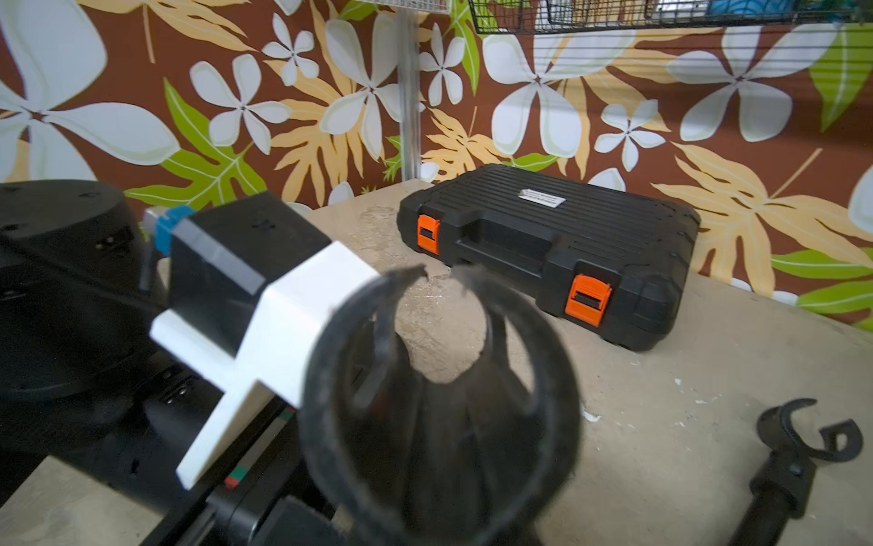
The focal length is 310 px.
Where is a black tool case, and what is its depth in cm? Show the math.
Location: (589, 247)
Endpoints: (399, 212), (684, 284)
Size in the image = sqrt((684 - 399)**2 + (284 - 212)**2) = 294 px
True size ~ 35.1 cm
Distance = focal length * true size / size in the image = 310 * 35.1 / 294 = 37.0 cm
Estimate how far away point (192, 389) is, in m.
0.14
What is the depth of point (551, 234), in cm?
37.5
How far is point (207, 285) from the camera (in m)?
0.07
